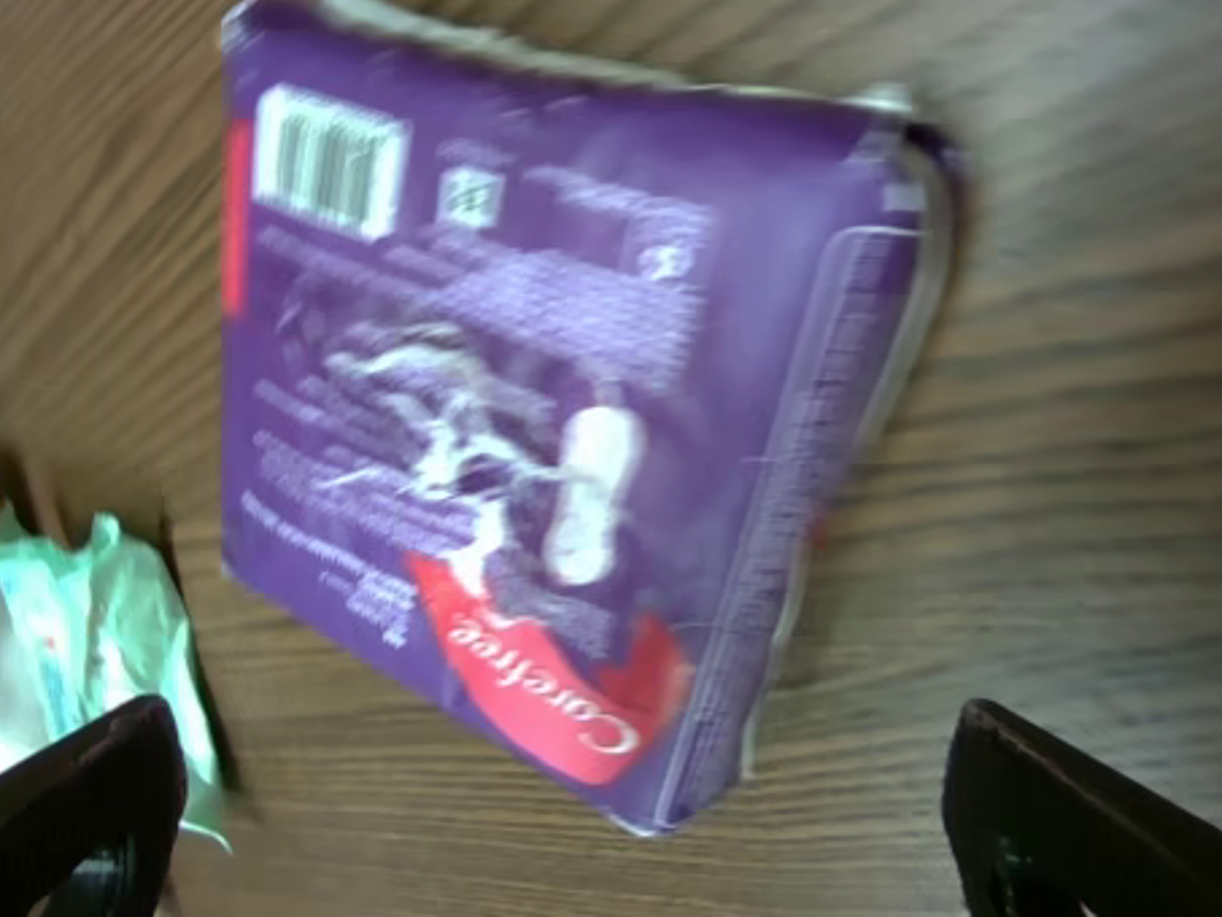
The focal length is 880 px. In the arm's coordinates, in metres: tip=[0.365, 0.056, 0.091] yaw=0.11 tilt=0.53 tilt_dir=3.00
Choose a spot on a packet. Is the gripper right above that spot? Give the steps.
Packet: at (586, 265)
Going straight down, the gripper lands at: (711, 574)
Error right in the picture ~ -0.021 m
Error up in the picture ~ 0.046 m
Picture right, in the arm's axes = (cos(yaw), sin(yaw)) = (cos(0.11), sin(0.11)) = (0.994, 0.110)
Picture up, in the arm's axes = (-sin(yaw), cos(yaw)) = (-0.110, 0.994)
Move = error right * picture right + error up * picture up = -0.021 * (0.994, 0.110) + 0.046 * (-0.110, 0.994) = (-0.026, 0.043) m
Goal = tip + move = (0.365, 0.056) + (-0.026, 0.043) = (0.339, 0.099) m
Distance to move = sqrt((-0.026)**2 + 0.043**2) = 0.050 m
Lined up (within 0.02 m)? 0.050 >= 0.02, so no
